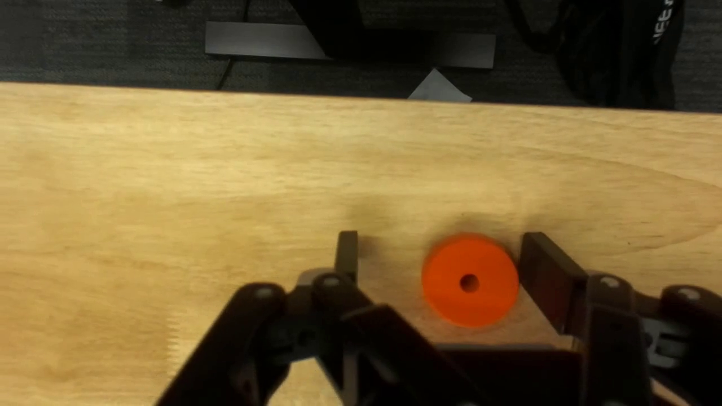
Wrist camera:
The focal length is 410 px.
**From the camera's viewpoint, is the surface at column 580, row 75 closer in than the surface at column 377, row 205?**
No

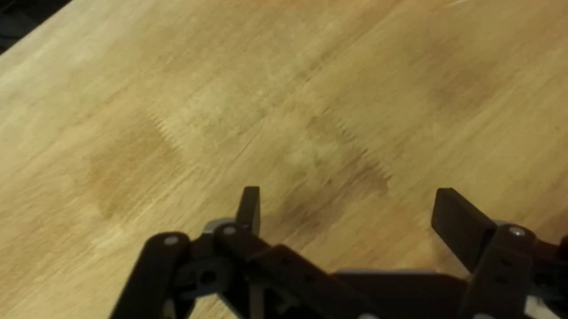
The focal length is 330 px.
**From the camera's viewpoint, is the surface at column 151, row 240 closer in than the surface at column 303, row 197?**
Yes

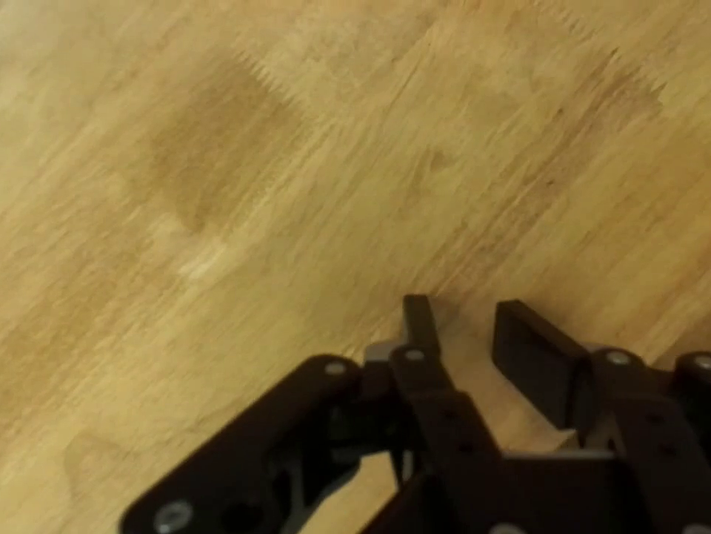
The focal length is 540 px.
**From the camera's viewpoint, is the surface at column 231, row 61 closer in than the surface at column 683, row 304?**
No

